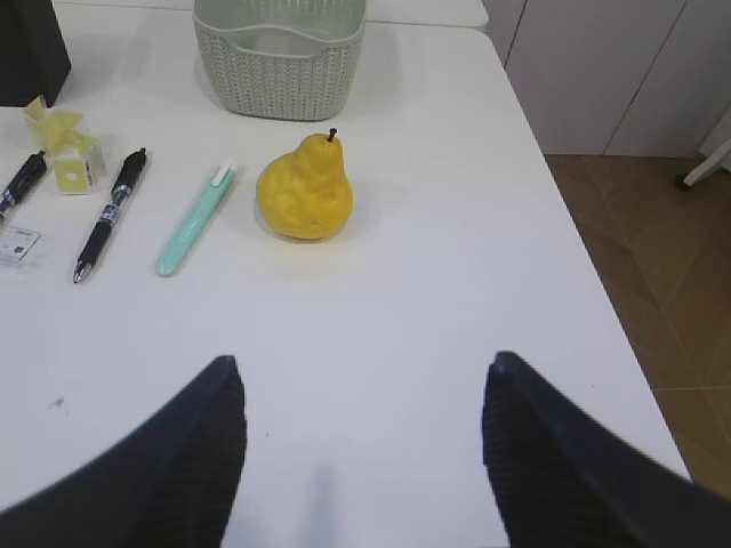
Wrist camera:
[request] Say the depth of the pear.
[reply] Roughly 0.406m
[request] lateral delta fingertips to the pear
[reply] 0.036m left
